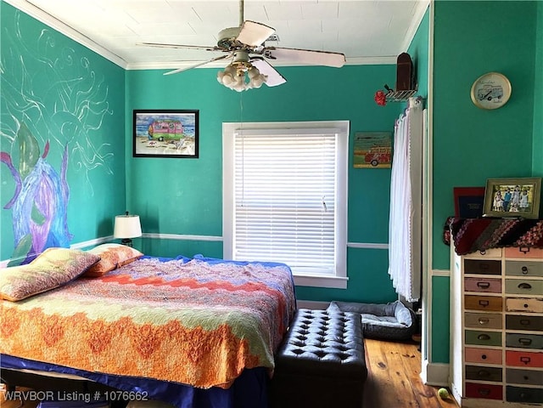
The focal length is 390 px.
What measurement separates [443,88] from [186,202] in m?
2.86

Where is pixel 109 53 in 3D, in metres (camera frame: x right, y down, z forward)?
(-1.69, -1.56, 4.05)

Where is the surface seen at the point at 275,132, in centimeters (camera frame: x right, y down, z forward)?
(4, -77, 420)

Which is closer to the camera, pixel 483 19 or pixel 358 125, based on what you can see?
pixel 483 19

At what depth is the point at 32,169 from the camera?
10.2 feet

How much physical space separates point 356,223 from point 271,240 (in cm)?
94

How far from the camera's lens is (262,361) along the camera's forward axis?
6.88 feet

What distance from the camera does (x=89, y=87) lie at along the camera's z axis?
12.4ft

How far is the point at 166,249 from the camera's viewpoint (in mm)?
4484

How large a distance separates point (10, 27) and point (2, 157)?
970mm

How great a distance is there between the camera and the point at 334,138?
4.13m

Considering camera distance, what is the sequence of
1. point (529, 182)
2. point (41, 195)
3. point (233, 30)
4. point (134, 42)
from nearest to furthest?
1. point (233, 30)
2. point (529, 182)
3. point (41, 195)
4. point (134, 42)

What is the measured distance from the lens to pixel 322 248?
4.21m

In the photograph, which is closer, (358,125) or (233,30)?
(233,30)

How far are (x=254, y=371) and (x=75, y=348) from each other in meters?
1.05

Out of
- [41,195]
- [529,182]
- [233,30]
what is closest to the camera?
[233,30]

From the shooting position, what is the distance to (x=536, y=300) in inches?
94.7

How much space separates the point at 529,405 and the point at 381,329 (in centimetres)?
130

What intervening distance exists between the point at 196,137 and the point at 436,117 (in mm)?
2561

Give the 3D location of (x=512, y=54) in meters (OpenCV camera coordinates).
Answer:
(1.64, -1.01, 2.65)

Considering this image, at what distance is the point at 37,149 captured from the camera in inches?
124

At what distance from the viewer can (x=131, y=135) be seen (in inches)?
176

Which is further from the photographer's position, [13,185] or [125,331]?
[13,185]
